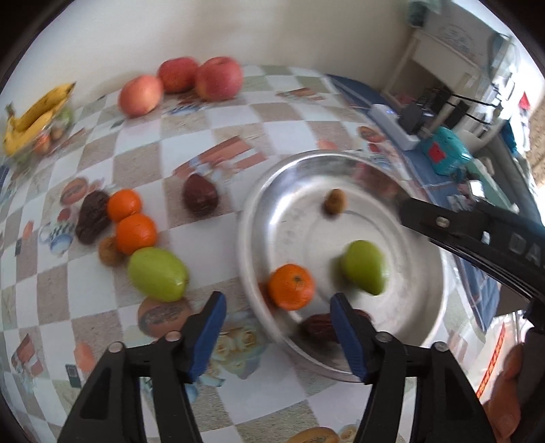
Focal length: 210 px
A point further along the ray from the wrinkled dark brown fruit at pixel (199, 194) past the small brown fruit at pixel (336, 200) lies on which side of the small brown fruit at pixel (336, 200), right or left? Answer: Right
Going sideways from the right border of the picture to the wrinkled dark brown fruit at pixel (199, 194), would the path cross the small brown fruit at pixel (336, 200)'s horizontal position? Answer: Yes
